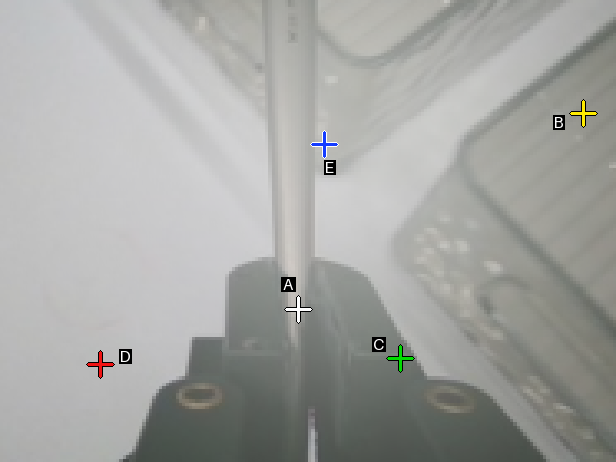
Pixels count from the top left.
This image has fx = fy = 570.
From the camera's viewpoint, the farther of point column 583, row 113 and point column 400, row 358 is point column 583, row 113.
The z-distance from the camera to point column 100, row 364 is 19.4 cm.
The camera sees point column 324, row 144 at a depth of 21.0 cm.
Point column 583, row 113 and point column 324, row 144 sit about 11.3 cm from each other.
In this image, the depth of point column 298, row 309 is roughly 9.3 cm.
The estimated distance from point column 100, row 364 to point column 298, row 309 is 12.9 cm.
